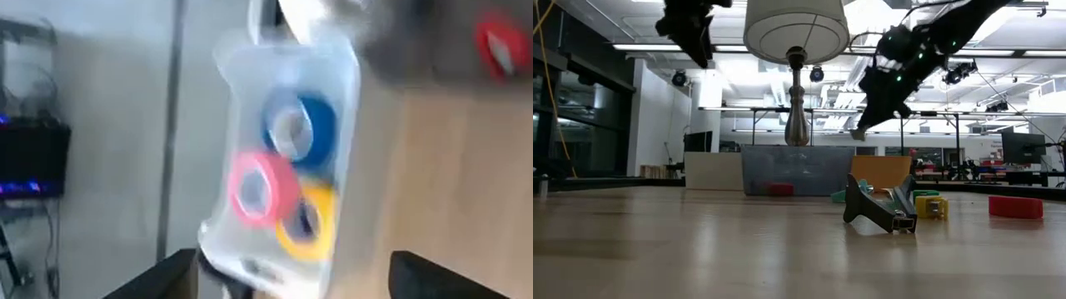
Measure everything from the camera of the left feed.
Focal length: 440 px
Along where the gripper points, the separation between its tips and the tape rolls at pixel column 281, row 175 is 0.237 metres.
